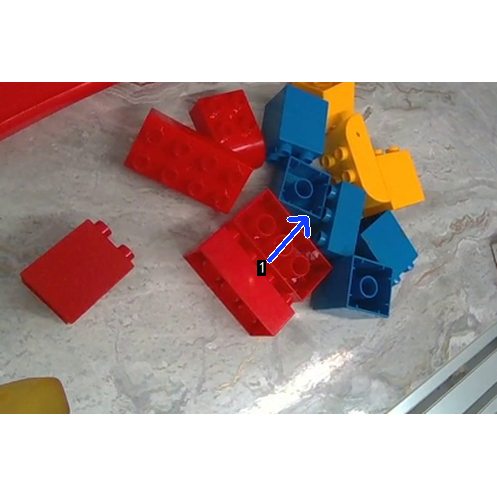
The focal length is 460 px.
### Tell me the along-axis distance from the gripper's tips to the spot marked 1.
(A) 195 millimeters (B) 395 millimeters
(A) 195 millimeters

